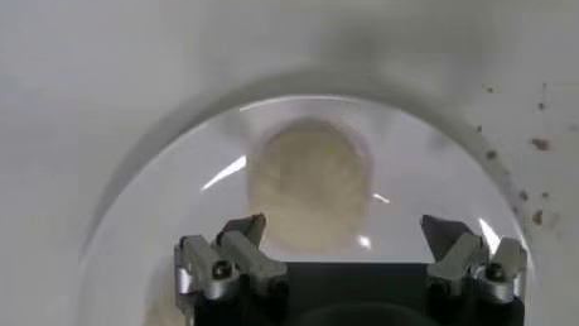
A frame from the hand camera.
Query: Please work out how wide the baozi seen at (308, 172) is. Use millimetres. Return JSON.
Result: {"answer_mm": 84}
